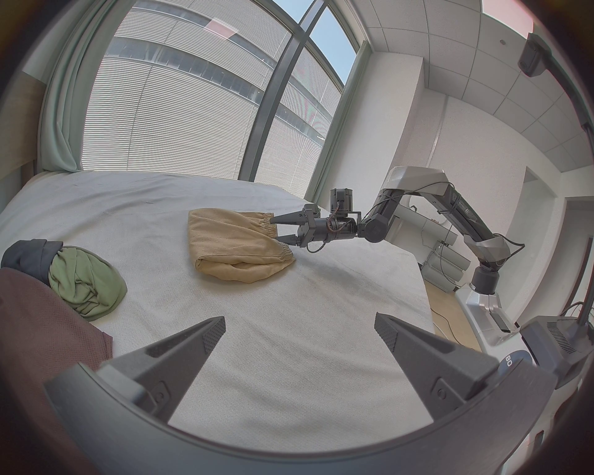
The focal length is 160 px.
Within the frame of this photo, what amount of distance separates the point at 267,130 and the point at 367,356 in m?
1.599

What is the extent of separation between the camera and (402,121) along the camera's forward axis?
1479mm

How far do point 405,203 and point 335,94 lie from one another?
1.900 m

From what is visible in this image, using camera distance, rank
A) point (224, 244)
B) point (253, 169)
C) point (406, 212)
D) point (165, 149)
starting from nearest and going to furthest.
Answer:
point (224, 244) < point (165, 149) < point (253, 169) < point (406, 212)

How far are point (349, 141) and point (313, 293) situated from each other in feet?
7.149

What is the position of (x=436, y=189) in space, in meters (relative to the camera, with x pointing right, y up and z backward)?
(0.288, 0.101, -0.257)

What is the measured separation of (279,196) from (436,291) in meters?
2.363

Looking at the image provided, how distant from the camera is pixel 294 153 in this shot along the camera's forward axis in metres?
1.709

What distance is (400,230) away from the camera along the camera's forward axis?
7.561 ft

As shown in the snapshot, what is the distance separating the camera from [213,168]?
1.191 m

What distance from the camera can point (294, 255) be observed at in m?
0.433

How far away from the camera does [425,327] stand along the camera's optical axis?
1.038 ft

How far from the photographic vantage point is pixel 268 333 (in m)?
0.206

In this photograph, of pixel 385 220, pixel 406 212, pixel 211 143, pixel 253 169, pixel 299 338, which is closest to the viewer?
pixel 299 338

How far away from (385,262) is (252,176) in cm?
129.8

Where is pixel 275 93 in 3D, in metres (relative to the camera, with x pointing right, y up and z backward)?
(-0.190, 1.269, -1.105)

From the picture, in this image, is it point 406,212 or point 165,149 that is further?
point 406,212

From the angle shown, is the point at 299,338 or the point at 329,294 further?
the point at 329,294

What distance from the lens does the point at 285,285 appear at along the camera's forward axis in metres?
0.314

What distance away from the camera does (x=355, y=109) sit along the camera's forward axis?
1718 millimetres

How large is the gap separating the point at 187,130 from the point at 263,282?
125.0 cm

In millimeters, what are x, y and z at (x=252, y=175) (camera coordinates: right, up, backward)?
(-411, 583, -1404)

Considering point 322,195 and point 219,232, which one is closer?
point 219,232
